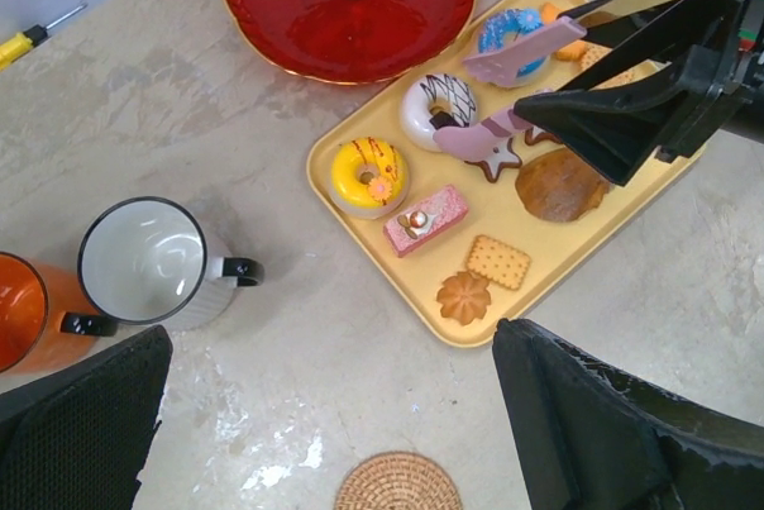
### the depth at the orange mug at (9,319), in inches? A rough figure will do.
About 17 inches.

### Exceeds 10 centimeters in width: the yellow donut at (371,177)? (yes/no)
No.

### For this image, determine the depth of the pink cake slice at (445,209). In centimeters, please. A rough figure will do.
About 43 centimeters.

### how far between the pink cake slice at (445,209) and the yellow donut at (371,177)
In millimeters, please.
About 66 millimeters.

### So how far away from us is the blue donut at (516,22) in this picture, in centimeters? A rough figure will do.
About 47 centimeters.

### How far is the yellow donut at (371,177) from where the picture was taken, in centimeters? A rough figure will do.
About 44 centimeters.

